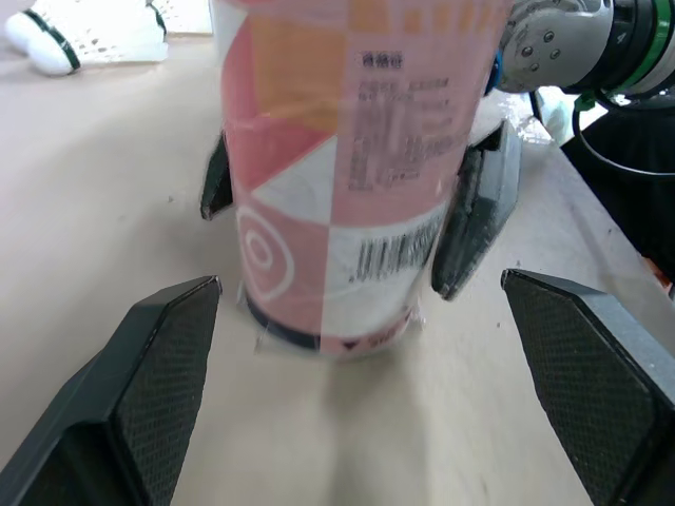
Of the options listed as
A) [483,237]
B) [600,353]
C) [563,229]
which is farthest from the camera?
[563,229]

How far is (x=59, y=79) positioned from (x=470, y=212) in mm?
328

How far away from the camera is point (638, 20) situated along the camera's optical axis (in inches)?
8.59

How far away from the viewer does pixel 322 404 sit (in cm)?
12.2

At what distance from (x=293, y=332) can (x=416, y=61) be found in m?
0.083

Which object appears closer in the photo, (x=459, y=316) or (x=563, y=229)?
(x=459, y=316)

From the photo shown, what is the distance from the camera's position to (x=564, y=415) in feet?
0.249

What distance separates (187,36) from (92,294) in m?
0.330

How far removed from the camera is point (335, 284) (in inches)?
4.26

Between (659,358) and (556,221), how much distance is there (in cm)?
16.2

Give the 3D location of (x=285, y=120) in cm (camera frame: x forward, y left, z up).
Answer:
(8.1, 1.0, 2.6)

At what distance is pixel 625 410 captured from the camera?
2.37 inches

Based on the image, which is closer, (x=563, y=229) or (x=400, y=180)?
(x=400, y=180)

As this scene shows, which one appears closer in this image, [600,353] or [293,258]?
[600,353]

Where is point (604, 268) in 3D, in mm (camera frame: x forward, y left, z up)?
(182, -118, -7)

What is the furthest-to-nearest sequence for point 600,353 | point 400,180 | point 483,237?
1. point 483,237
2. point 400,180
3. point 600,353

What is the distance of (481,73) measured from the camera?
0.272 ft

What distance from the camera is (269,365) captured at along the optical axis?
130 mm

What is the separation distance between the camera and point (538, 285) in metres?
0.086

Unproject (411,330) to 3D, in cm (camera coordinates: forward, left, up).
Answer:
(14.5, -2.6, -2.7)

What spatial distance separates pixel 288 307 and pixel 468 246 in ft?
0.178

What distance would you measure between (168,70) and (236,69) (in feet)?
0.998

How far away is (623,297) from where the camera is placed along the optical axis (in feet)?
0.552
